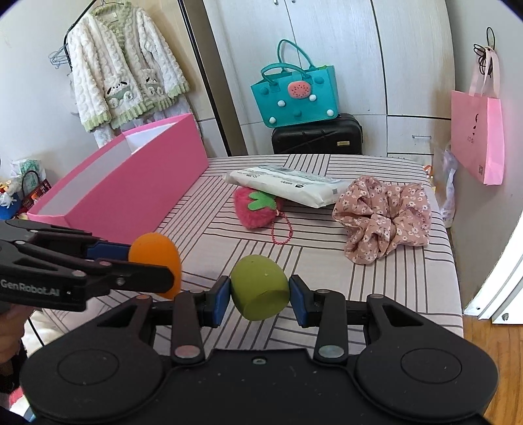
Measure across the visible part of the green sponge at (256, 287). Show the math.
Physical span ~ 3.5 cm
Edge pixels: (233, 303), (283, 270)
Apparent span = sqrt((283 - 233)**2 + (303 - 270)**2) = 60 px
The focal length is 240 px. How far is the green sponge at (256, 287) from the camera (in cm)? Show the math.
Distance = focal length * physical span / apparent span = 240 * 3.5 / 60 = 14.0 cm
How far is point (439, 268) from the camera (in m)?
0.173
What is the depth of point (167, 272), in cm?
14.0
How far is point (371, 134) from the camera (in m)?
0.941
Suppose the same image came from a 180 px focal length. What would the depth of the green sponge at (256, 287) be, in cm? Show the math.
Distance = focal length * physical span / apparent span = 180 * 3.5 / 60 = 10.5 cm
